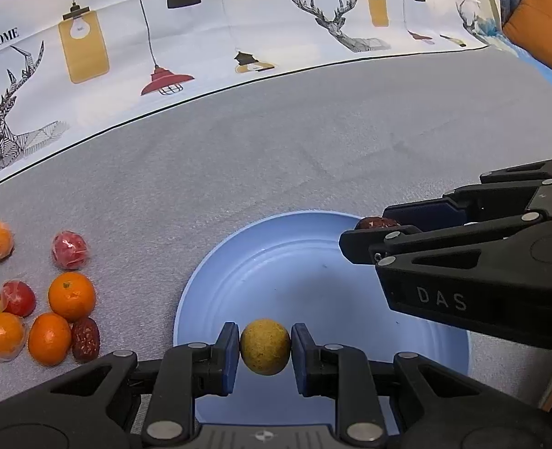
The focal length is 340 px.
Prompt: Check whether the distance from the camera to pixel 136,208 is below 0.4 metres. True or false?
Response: True.

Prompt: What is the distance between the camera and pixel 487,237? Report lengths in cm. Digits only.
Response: 10.4

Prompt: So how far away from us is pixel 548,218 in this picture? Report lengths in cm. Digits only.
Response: 9.2

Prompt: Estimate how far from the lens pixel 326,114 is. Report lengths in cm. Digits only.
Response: 41.0

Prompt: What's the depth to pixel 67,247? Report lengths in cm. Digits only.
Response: 23.6

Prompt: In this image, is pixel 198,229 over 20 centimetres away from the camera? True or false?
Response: True.

